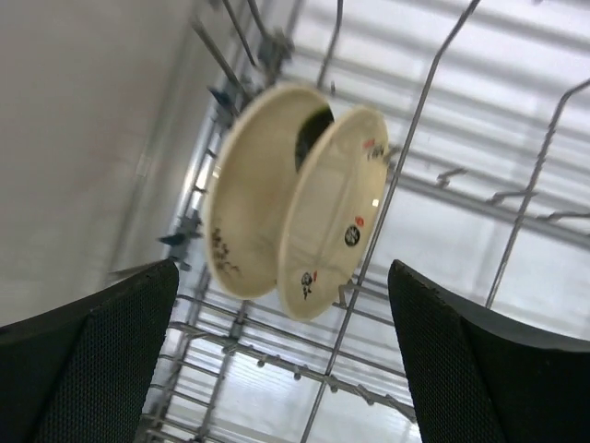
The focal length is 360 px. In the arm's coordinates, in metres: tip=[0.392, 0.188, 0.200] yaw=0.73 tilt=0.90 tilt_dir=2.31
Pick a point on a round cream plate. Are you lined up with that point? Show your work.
Round cream plate: at (330, 217)
Spot straight below the gripper: (285, 258)
Offset right in the picture ≈ 0.030 m
Offset up in the picture ≈ 0.025 m
Picture right, in the arm's axes = (cos(yaw), sin(yaw)) = (cos(0.73), sin(0.73)) = (0.745, 0.667)
Picture up, in the arm's axes = (-sin(yaw), cos(yaw)) = (-0.667, 0.745)
Move = offset right × picture right + offset up × picture up = 0.030 × (0.745, 0.667) + 0.025 × (-0.667, 0.745) = (0.006, 0.039) m
Target = tip + move = (0.392, 0.188) + (0.006, 0.039) = (0.398, 0.227) m
Length of the move = √(0.006² + 0.039²) = 0.039 m
Lined up (within 0.02 m)? 0.039 ≥ 0.02, so no
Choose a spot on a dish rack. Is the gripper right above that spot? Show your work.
Dish rack: at (224, 341)
Spot straight below the gripper: (285, 258)
Offset right in the picture ≈ -0.060 m
Offset up in the picture ≈ -0.082 m
Picture right, in the arm's axes = (cos(yaw), sin(yaw)) = (cos(0.73), sin(0.73)) = (0.745, 0.667)
Picture up, in the arm's axes = (-sin(yaw), cos(yaw)) = (-0.667, 0.745)
Move = offset right × picture right + offset up × picture up = -0.060 × (0.745, 0.667) + (-0.082) × (-0.667, 0.745) = (0.010, -0.101) m
Target = tip + move = (0.392, 0.188) + (0.010, -0.101) = (0.402, 0.087) m
Length of the move = √(0.010² + (-0.101)²) = 0.101 m
Lined up (within 0.02 m)? 0.101 ≥ 0.02, so no
